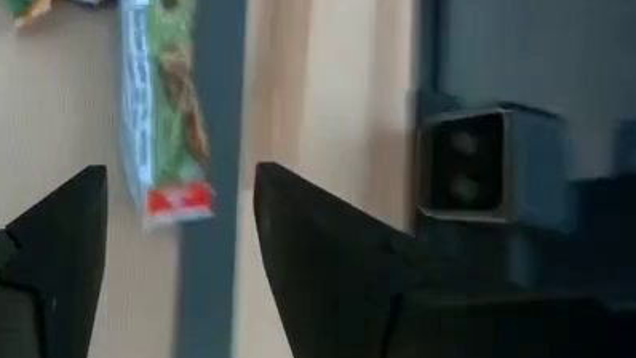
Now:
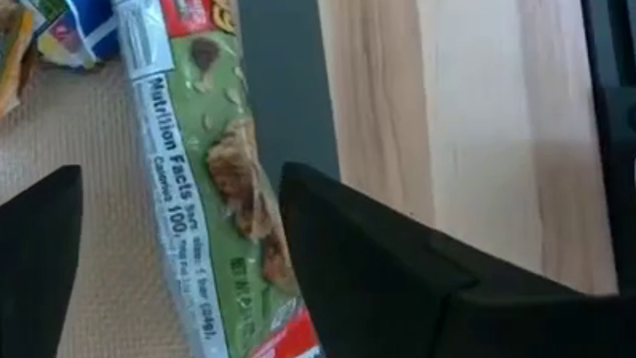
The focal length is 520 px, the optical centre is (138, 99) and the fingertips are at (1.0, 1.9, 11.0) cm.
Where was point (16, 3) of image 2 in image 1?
out of view
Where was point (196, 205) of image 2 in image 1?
[148, 88]
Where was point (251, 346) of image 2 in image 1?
[166, 178]
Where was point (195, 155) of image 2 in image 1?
[153, 58]
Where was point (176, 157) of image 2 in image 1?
[141, 57]
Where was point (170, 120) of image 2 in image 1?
[141, 34]
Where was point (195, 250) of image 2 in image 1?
[143, 113]
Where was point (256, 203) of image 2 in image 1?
[184, 89]
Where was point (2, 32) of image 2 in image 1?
out of view
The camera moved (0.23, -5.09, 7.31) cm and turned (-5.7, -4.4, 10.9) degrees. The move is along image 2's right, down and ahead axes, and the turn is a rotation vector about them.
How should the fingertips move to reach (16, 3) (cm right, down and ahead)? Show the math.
In image 1: out of view, so can't triangulate
Depth by eye: about 12.5 cm
Right of the camera = (x - centre x) * depth / focal length = (16 - 138) * 12.5 / 520 = -2.9 cm
Down from the camera = (y - centre y) * depth / focal length = (3 - 99) * 12.5 / 520 = -2.3 cm
Offset = (right, down, depth) - fingertips = (-2.9, -2.3, 12.5) - (1.0, 1.9, 11.0) = (-3.9, -4.2, 1.5) cm
Between the fingers? no
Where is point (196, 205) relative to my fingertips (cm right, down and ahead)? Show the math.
In image 1: (148, 88)
Lens distortion: small
With the camera's turn undone = (148, 88) rotated by (5.7, 4.4, -10.9) degrees = (181, 31)
Shift in y = 31 - 205 = -174 px
Pixels from centre = 31 - 99 = -68 px
Depth = (focal length * move down - pixels from centre * move ahead) / shift = (520 * (-5.09) - (-68) * 7.31) / (-174) = (-2646.8 - (-497.08)) / (-174) = -2149.72 / (-174) = 12.4 cm
Right of the camera = (x - centre x) * depth / focal length = (196 - 138) * 12.4 / 520 = 1.4 cm
Down from the camera = (y - centre y) * depth / focal length = (205 - 99) * 12.4 / 520 = 2.5 cm
Offset = (right, down, depth) - fingertips = (1.4, 2.5, 12.4) - (1.0, 1.9, 11.0) = (0.4, 0.6, 1.4) cm
Between the fingers? maybe
